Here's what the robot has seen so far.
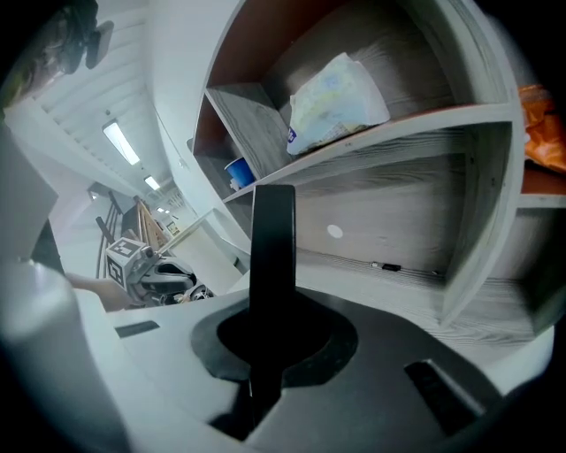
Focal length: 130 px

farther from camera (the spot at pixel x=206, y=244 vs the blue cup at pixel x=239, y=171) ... The spot at pixel x=206, y=244
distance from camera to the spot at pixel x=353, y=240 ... 35.0 centimetres
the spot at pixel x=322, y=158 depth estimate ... 13.4 centimetres
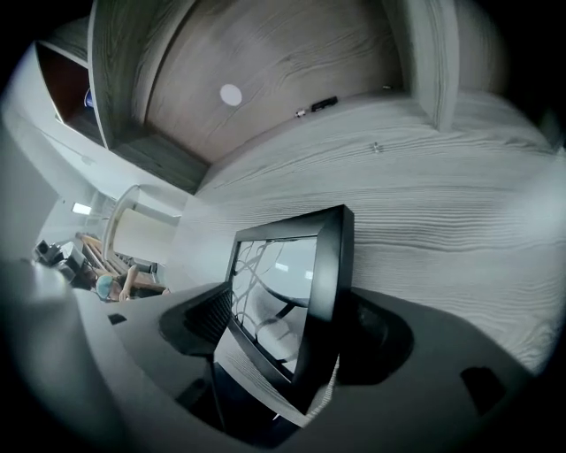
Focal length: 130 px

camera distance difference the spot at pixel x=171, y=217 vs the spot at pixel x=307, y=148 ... 154.6 centimetres
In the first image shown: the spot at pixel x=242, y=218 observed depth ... 54.3 centimetres
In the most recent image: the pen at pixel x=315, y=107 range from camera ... 20.0 centimetres
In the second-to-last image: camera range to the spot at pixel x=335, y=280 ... 37.0 centimetres
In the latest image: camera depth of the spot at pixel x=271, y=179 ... 20.4 centimetres
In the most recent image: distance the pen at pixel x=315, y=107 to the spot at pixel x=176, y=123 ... 38.4 centimetres
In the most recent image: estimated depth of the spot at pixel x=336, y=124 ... 16.5 centimetres
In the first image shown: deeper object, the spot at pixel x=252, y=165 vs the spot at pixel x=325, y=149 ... The spot at pixel x=252, y=165
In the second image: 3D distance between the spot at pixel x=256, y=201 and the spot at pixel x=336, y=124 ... 17.3 centimetres
